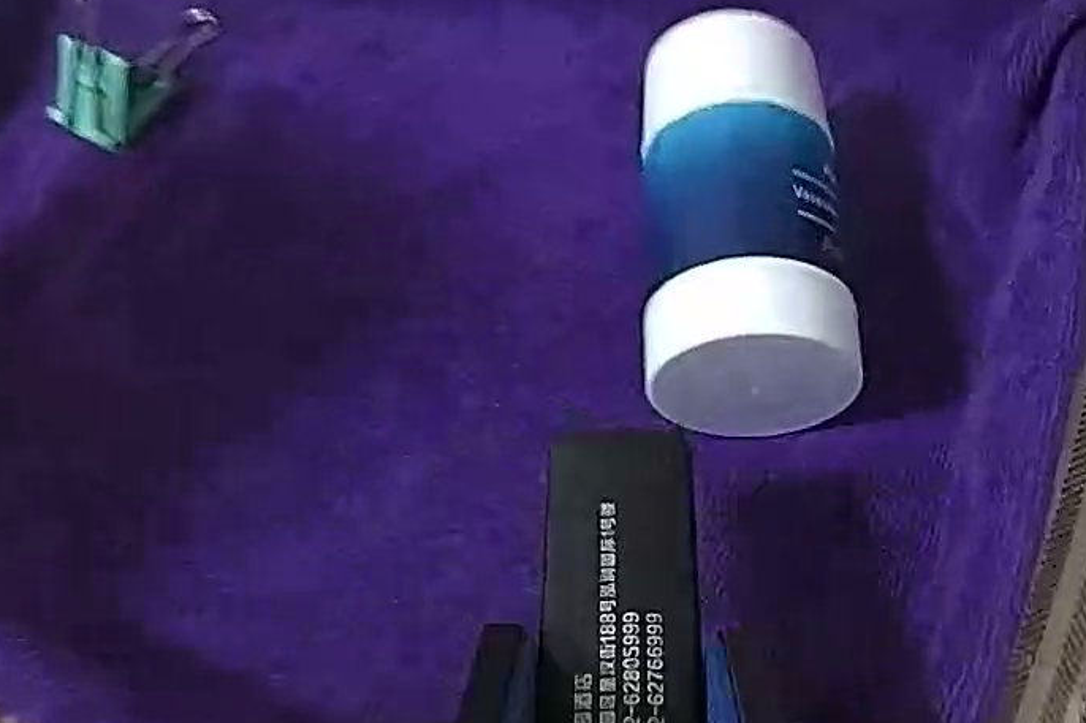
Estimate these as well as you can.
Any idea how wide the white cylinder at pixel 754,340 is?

I'd say 3.1 cm.

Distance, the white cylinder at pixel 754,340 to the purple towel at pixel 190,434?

My estimate is 12.3 cm.

